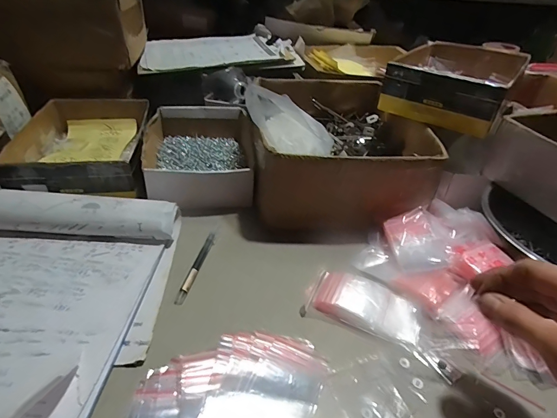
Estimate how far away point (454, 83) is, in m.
0.60
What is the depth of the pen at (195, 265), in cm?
44.5
